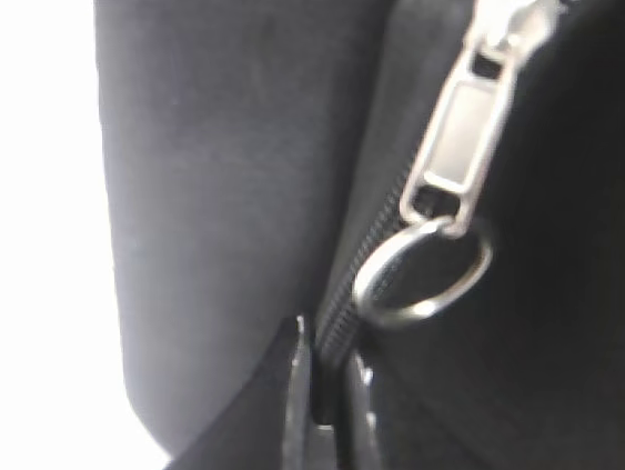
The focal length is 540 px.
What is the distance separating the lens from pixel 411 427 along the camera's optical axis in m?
0.078

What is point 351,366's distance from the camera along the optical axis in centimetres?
9.6

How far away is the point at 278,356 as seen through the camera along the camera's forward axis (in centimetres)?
10.0

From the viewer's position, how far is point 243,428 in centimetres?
7.7

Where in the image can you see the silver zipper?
(480,108)

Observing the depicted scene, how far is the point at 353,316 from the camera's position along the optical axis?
0.105 meters

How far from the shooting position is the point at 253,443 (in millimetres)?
73

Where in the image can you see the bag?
[213, 162]

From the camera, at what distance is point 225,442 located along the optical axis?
0.073 metres

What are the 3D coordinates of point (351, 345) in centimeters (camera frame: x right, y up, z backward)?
(0.7, -2.0, -10.1)

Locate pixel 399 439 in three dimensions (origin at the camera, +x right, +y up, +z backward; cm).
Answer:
(1.2, -2.8, -7.5)

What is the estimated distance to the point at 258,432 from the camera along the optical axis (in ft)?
0.250
